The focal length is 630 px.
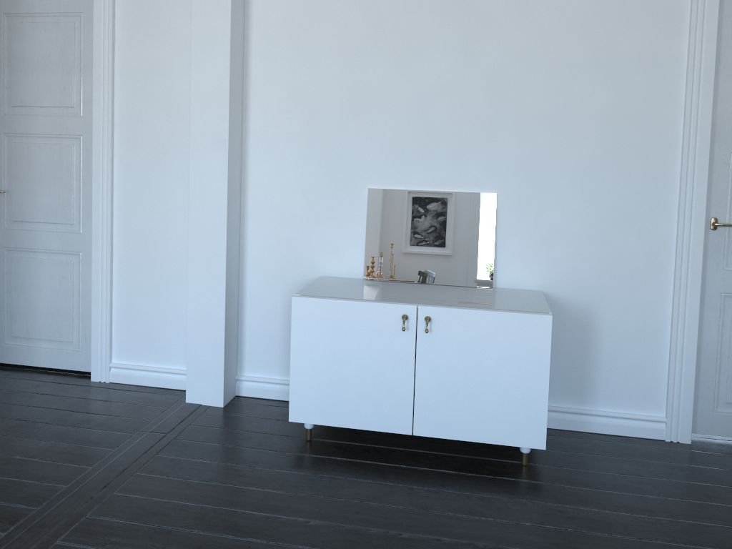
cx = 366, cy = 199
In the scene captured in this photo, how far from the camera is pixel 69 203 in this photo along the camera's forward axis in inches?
153

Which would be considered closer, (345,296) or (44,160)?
(44,160)

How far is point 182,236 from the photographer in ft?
12.1

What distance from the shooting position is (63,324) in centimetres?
393

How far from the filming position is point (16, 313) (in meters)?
3.99

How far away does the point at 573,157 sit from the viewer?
3273 mm

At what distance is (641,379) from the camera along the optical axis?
327 cm

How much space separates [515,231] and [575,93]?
78 cm

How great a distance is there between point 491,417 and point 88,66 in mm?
3034

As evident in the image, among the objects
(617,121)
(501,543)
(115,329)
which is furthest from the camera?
(115,329)

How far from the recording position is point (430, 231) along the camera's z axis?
3.40 metres

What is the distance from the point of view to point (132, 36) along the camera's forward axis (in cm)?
369

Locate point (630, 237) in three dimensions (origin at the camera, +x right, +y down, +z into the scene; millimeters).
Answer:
(1360, 197, 3242)

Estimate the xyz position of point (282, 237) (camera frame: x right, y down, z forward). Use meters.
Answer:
(-0.47, 0.22, 3.59)

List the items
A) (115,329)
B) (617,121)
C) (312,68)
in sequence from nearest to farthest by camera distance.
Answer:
(617,121) < (312,68) < (115,329)

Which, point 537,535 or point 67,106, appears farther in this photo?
point 67,106

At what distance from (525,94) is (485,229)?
737 millimetres

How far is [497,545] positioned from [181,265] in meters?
2.28

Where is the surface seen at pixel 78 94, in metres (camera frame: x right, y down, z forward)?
(-1.75, -0.64, 3.84)

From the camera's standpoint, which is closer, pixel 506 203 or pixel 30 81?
pixel 506 203

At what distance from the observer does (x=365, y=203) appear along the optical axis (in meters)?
3.49

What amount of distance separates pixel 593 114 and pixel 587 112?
33 mm

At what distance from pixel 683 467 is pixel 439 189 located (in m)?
1.77
